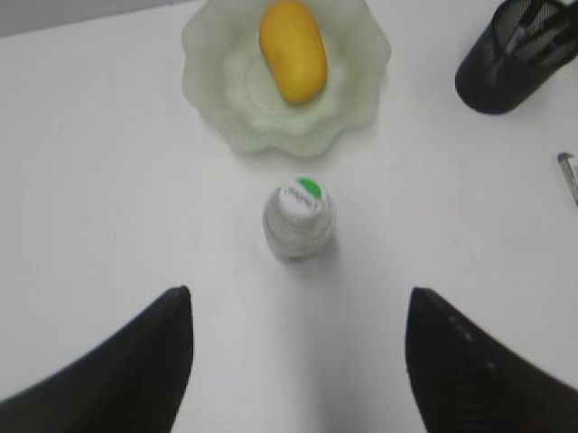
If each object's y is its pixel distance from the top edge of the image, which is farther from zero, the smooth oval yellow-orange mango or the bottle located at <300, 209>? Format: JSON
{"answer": "the bottle"}
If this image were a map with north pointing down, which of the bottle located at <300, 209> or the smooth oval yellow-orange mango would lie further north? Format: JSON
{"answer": "the bottle"}
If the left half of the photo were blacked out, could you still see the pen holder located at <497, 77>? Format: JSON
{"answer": "yes"}
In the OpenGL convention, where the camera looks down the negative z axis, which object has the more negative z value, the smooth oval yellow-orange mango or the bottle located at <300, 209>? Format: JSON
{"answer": "the smooth oval yellow-orange mango"}
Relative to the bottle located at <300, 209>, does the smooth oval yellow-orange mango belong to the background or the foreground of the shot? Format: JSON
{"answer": "the background"}
